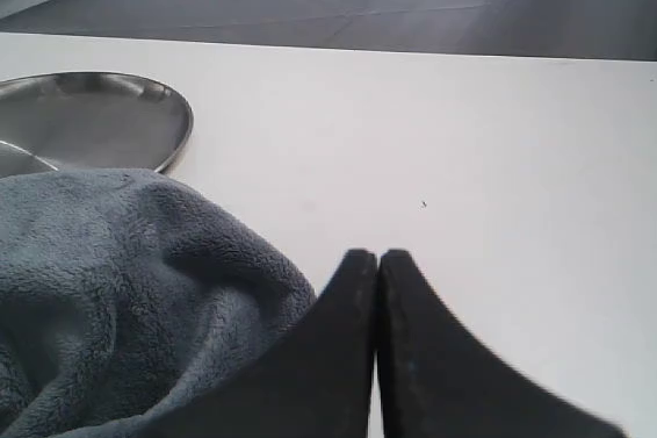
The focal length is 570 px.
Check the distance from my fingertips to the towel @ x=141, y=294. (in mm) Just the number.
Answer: 187
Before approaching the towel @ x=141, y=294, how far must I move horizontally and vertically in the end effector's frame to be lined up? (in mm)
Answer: left by 107, down by 79
